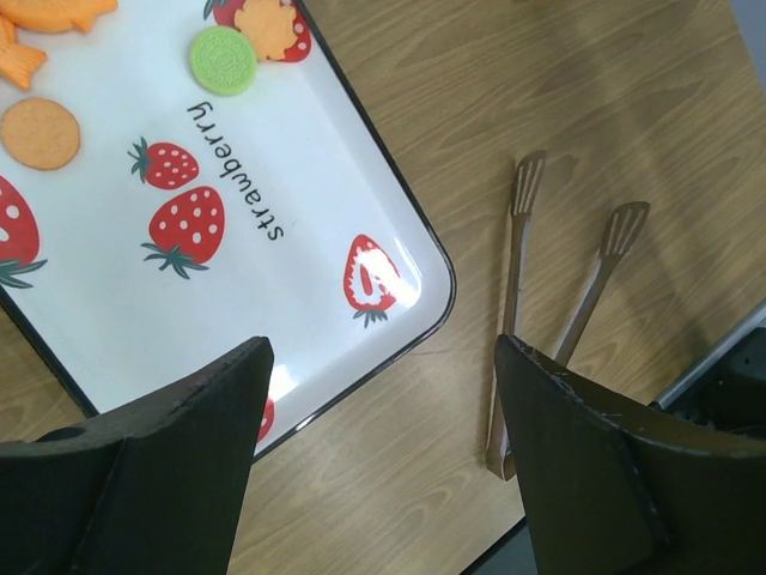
Looking at this photo, which side of the round orange cookie at [38, 128] holds the green cookie at [222, 56], left or right? right
If the image is turned a quarter turn counterclockwise, does the round orange cookie at [38, 128] end up lower or higher than the green cookie at [222, 56]? lower
